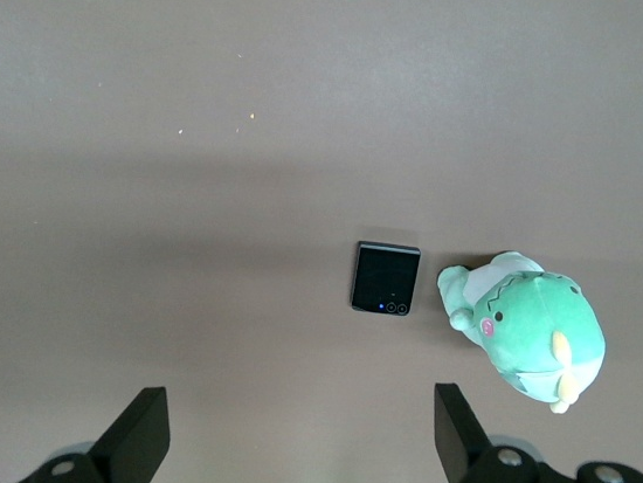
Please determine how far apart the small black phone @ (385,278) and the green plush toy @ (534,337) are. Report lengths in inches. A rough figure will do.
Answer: Just about 8 inches.
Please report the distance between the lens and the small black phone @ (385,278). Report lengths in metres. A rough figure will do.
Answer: Depth: 0.53 metres.
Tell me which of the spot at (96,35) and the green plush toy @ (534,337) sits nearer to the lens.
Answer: The green plush toy @ (534,337), it seems.
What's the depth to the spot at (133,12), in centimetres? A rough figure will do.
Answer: The spot at (133,12) sits about 46 centimetres away.
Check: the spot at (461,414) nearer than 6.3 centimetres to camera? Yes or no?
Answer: no
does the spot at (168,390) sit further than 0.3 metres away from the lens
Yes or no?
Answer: yes
